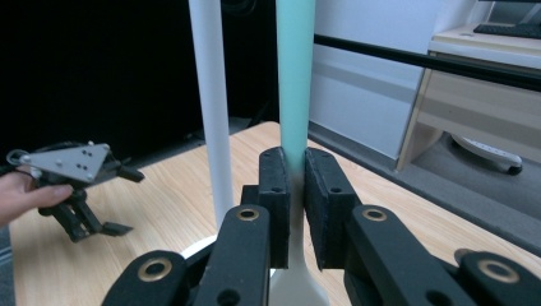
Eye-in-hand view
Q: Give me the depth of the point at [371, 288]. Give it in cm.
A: 6.6cm
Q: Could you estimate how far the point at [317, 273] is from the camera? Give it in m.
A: 0.391m
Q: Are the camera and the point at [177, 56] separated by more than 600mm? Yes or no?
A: yes
